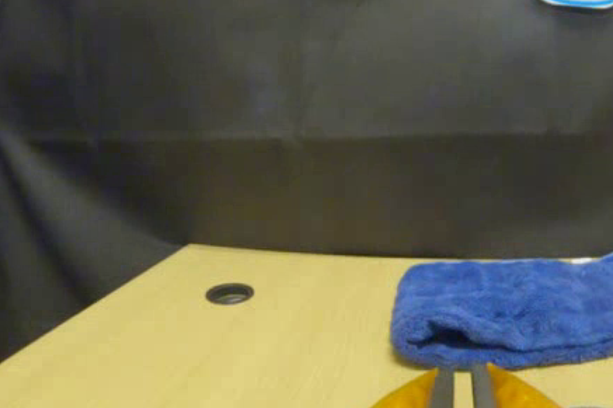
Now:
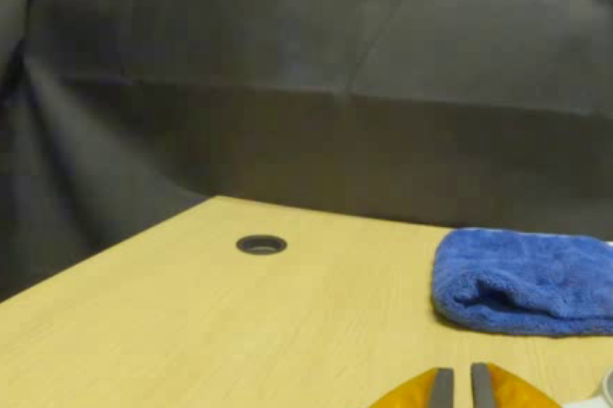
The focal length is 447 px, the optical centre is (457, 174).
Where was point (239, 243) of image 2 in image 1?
[208, 293]
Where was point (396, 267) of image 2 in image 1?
[357, 308]
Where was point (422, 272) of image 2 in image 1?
[383, 312]
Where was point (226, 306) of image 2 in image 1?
[197, 360]
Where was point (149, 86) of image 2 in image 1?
[109, 142]
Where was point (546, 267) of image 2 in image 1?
[504, 298]
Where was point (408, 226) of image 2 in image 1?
[375, 261]
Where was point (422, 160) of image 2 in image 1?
[380, 194]
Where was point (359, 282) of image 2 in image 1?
[323, 326]
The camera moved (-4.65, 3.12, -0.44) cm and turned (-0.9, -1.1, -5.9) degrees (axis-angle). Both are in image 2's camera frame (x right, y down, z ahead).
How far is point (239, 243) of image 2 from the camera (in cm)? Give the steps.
Same point in image 1: (208, 293)
Lens distortion: too large to triangulate
Depth by eye ≈ 46.4 cm
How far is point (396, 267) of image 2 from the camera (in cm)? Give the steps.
Same point in image 1: (357, 308)
Lens distortion: too large to triangulate
Depth by eye ≈ 46.9 cm
